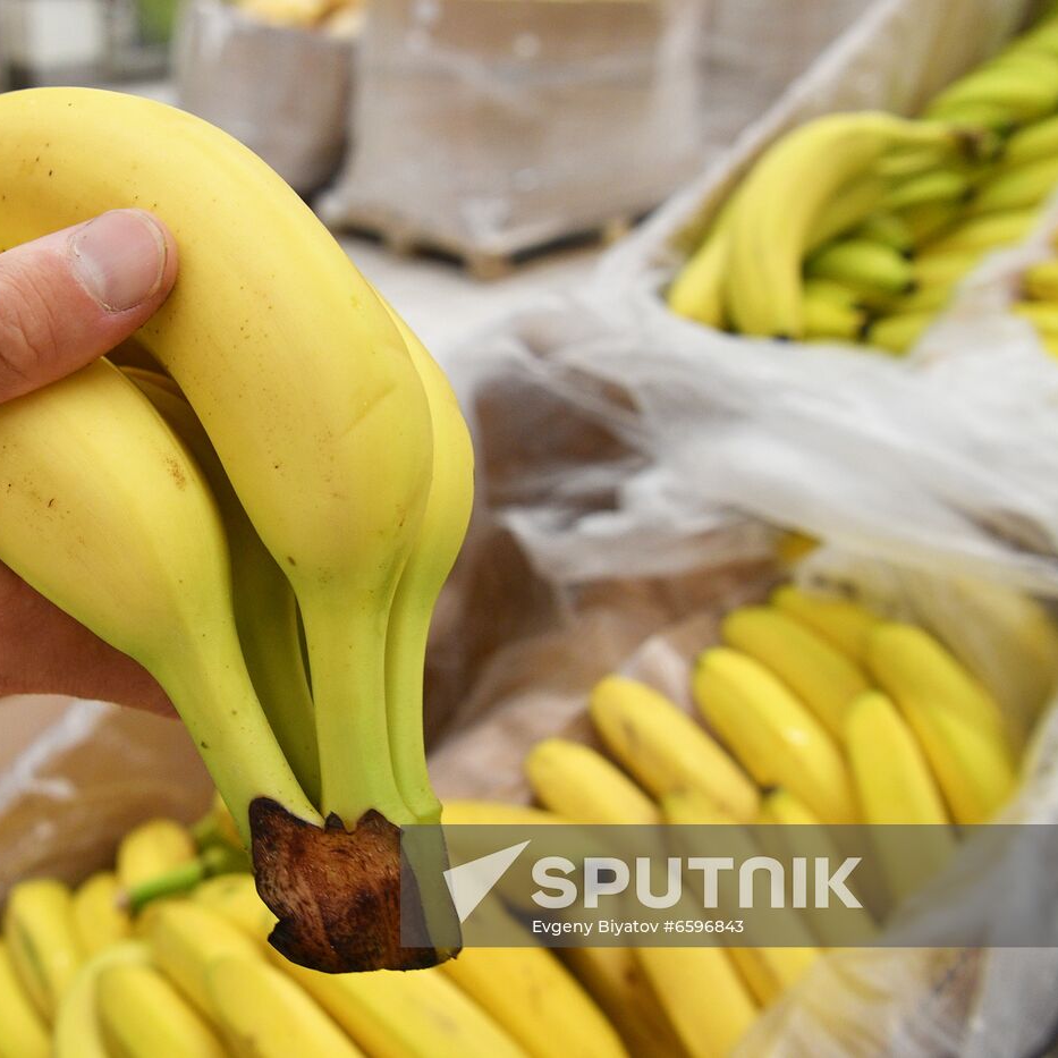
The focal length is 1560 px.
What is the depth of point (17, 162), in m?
0.44
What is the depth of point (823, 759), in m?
0.78
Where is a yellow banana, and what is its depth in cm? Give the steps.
Position in the image: (896, 795)
Edges: (866, 693), (923, 883)
Apparent size = √((923 − 866)² + (883 − 693)²) = 198 px
Physical size ≈ 9.5 cm
Distance = focal length × physical size / apparent size = 1560 × 9.5 / 198 = 74.8 cm
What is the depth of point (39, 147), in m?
0.44
